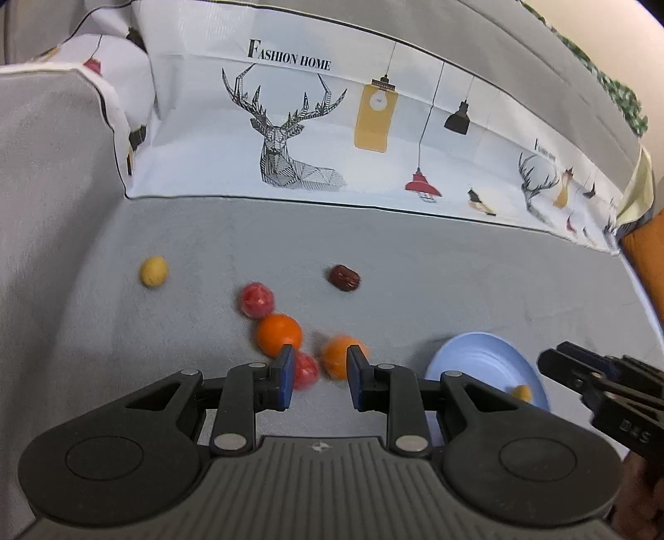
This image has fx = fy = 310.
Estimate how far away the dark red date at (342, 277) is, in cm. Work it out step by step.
Real span ≈ 3.6 cm
Opposite edges: (328, 268), (358, 287)
Span in pixels = sqrt((358 - 328)^2 + (287 - 268)^2) = 36 px
Depth = focal length * real span / span in pixels = 310 * 3.6 / 36 = 31.0 cm
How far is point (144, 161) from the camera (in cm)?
33.5
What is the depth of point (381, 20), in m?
0.341
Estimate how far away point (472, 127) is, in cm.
48.7
